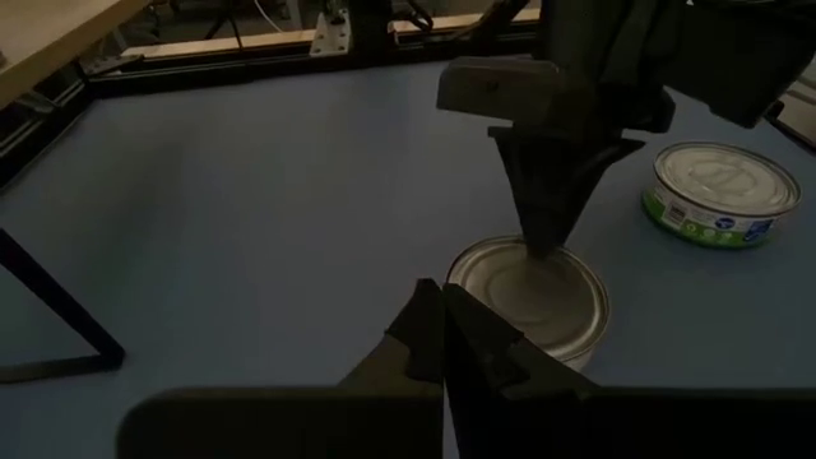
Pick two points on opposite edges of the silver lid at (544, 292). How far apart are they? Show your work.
True span ≈ 8.5 cm
Opposite edges: (478, 243), (601, 334)
Span in the image = √((601 − 478)² + (334 − 243)²) = 153 px
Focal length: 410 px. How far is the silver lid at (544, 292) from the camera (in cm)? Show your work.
Distance from the camera = focal length × true span / span in the image = 410 × 8.5 / 153 = 22.8 cm
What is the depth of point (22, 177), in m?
0.397
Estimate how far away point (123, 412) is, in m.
0.220
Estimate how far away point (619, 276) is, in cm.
26.4
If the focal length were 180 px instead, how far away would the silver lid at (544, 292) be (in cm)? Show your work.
Distance from the camera = focal length × true span / span in the image = 180 × 8.5 / 153 = 10.0 cm
